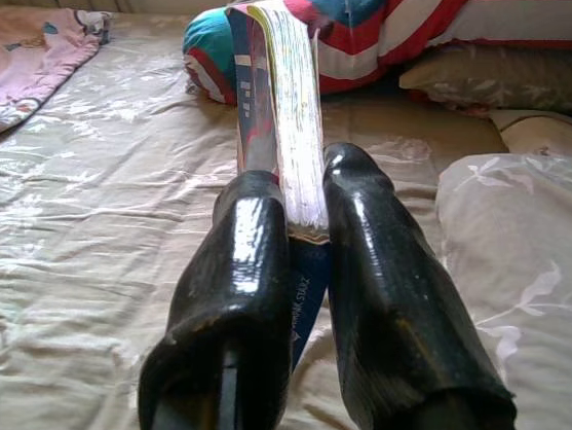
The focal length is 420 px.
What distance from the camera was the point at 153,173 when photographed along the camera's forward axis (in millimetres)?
721

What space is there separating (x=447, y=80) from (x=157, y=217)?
58.1cm

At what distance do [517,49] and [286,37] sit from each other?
2.607 feet

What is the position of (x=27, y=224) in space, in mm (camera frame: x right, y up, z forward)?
(-391, -15, 624)

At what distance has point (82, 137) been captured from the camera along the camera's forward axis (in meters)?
0.807

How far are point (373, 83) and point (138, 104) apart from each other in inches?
20.37

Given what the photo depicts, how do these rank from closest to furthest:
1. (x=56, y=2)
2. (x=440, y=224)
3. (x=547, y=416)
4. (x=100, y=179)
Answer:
(x=547, y=416), (x=440, y=224), (x=100, y=179), (x=56, y=2)

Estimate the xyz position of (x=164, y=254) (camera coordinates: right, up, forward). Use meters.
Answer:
(-0.171, -0.056, 0.581)

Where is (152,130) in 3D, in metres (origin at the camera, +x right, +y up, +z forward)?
(-0.268, 0.169, 0.822)

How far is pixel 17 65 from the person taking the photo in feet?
3.235

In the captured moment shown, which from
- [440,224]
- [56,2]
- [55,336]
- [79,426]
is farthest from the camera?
[56,2]

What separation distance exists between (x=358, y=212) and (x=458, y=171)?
22.65 inches

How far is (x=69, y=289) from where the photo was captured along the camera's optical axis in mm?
533

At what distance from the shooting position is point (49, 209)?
25.66 inches

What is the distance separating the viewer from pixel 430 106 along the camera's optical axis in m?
0.854

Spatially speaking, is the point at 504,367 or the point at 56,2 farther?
the point at 56,2

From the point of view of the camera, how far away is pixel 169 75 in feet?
3.262

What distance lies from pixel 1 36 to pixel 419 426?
1389 mm

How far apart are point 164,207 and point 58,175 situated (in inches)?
8.71

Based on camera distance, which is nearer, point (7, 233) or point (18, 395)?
point (18, 395)

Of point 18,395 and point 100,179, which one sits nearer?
point 18,395

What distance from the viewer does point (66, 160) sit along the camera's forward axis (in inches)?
29.49

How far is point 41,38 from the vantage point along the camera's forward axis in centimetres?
109.1
